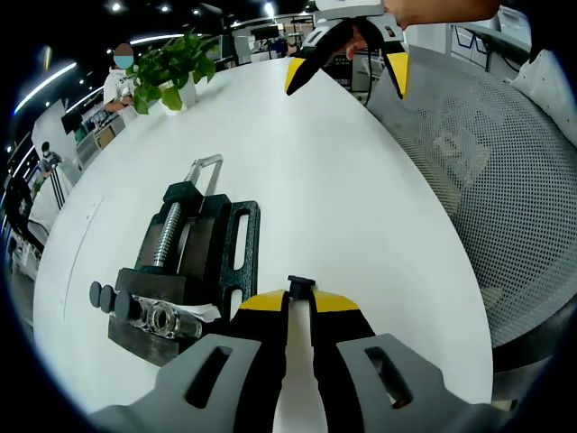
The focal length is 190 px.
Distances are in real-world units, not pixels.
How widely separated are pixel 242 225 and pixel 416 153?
24.3 centimetres

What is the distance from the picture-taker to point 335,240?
0.15 m

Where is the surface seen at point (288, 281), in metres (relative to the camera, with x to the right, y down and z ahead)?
(-0.004, 0.054, 0.133)

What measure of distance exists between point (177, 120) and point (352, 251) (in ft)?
1.95

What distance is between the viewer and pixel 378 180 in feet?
0.62

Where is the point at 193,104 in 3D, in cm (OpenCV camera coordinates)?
(-36.0, -37.1, 53.2)

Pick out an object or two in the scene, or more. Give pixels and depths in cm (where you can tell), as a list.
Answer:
- mesh chair [478, 171]
- small dark rubber stopper [299, 285]: 12.0 cm
- vise [194, 244]: 13.1 cm
- glass vial [166, 317]

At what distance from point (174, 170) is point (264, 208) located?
19.1cm

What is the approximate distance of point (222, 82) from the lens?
767mm

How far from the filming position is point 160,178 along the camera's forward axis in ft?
0.82

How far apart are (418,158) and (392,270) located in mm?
176

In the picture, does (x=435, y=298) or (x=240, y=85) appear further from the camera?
(x=240, y=85)

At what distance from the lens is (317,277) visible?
133mm

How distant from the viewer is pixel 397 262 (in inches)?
5.12

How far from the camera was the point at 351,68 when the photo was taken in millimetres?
2159

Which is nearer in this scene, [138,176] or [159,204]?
[159,204]

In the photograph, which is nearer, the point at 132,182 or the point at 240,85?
the point at 132,182

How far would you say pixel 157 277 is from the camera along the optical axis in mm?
94
